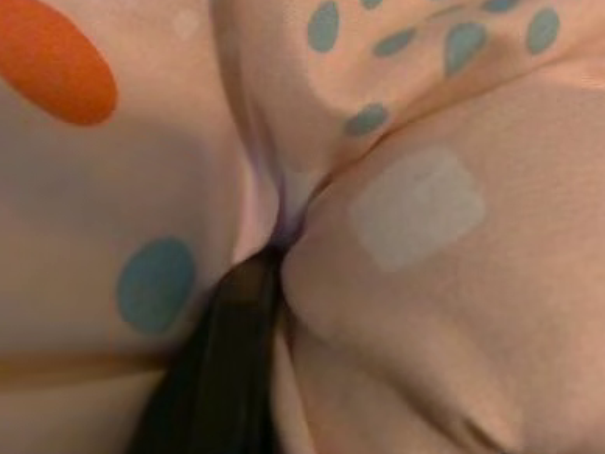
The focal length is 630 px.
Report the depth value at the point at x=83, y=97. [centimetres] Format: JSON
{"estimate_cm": 7.8}
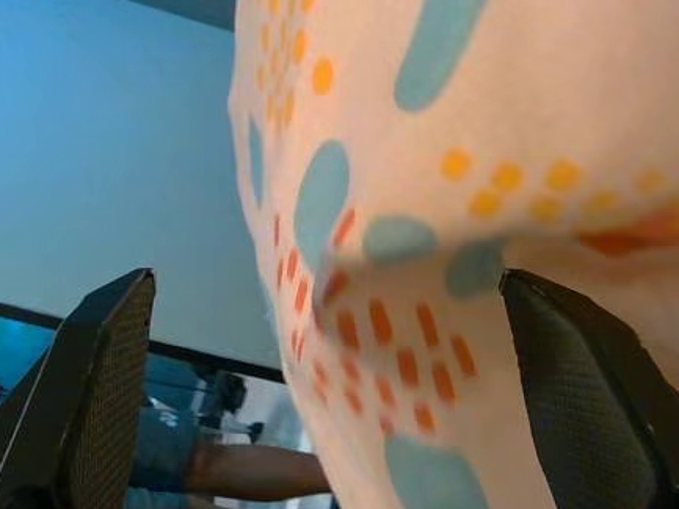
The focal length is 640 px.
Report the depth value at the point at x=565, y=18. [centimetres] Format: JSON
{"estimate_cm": 8.0}
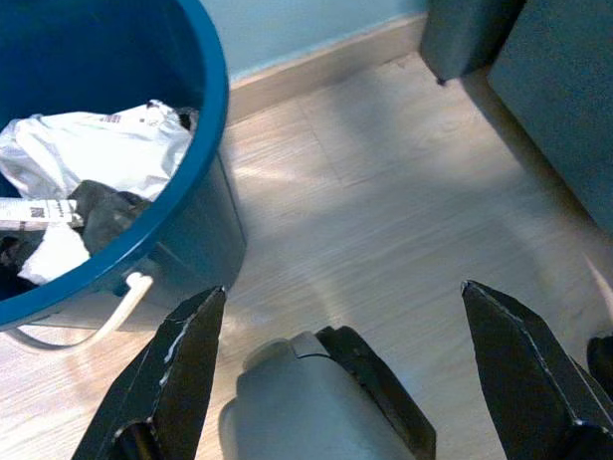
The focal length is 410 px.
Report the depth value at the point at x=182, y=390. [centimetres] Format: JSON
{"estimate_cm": 8.0}
